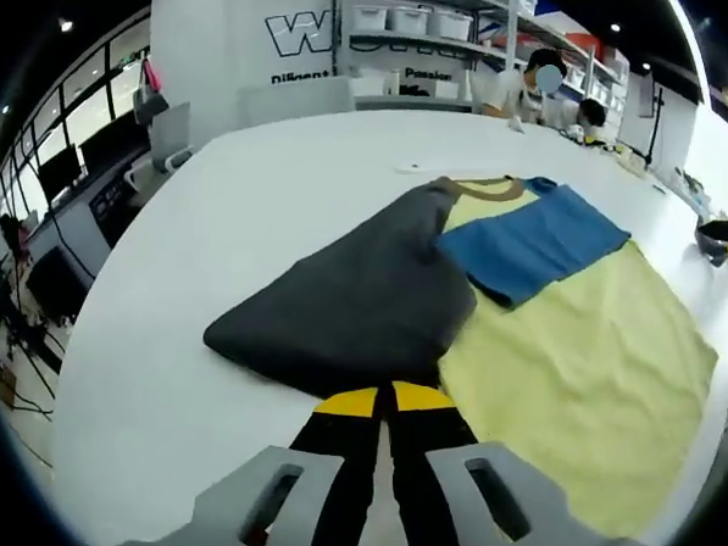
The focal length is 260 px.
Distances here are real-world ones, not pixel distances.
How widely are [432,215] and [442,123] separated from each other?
55.4cm

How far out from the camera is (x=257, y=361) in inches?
5.24

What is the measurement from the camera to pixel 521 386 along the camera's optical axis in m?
0.121

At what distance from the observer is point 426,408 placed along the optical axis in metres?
0.078

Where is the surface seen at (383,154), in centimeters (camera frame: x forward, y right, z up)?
(40.7, 3.2, 20.2)

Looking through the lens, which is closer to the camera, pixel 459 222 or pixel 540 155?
pixel 459 222

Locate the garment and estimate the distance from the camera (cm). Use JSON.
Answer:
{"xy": [566, 332], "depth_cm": 14.3}

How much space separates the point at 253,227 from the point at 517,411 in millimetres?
281

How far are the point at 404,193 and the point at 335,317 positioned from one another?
201 mm

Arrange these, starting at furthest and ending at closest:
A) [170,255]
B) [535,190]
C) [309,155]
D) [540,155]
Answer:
1. [540,155]
2. [309,155]
3. [535,190]
4. [170,255]

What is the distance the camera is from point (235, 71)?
1528 mm

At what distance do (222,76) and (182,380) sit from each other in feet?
8.170

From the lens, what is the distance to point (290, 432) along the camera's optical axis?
117 mm

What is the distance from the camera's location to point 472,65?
1987mm

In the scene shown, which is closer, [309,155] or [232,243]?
[232,243]

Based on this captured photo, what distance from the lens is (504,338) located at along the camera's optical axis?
0.147m

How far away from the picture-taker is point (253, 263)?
21.5 cm

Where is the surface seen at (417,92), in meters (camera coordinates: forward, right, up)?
(1.670, 0.412, 1.449)
